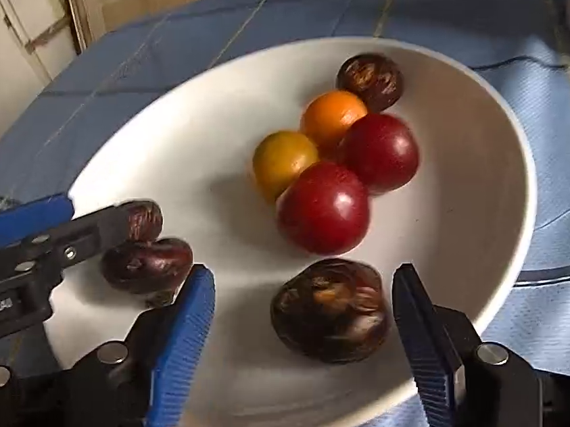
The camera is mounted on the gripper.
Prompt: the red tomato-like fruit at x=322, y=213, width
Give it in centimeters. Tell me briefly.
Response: Probably around 4 cm.

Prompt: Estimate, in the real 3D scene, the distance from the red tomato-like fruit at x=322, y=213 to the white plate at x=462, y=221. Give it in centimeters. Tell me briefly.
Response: Around 6 cm.

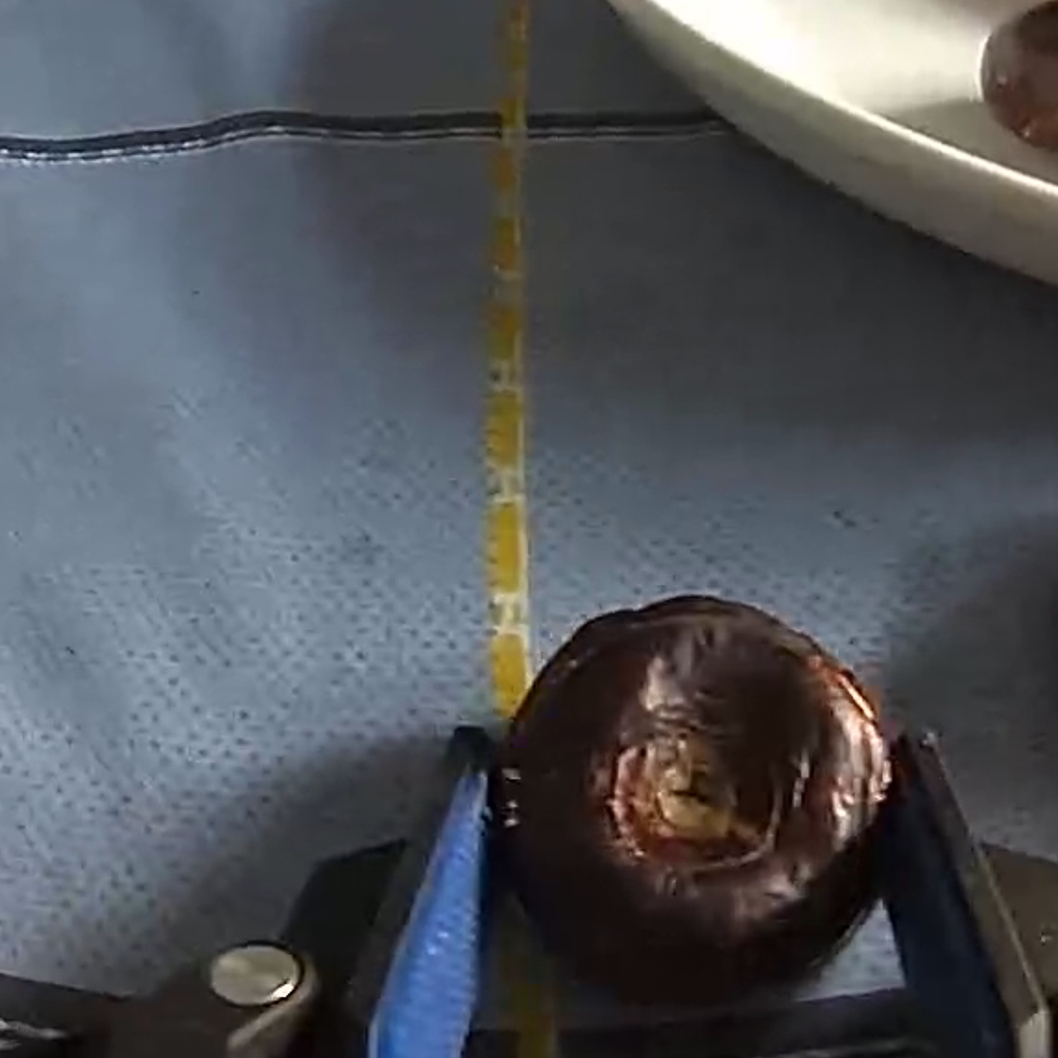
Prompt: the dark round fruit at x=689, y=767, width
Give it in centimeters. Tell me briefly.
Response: Probably around 4 cm.

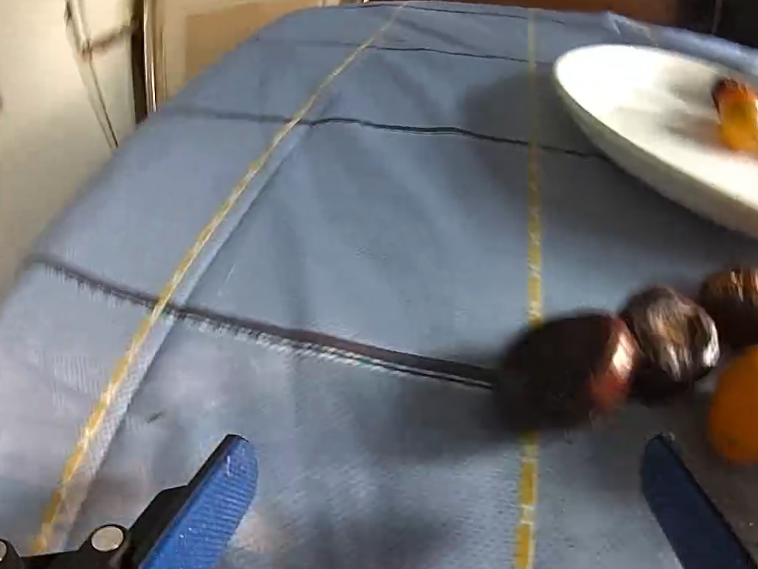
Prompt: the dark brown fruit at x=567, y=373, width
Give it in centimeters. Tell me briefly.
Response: Probably around 4 cm.

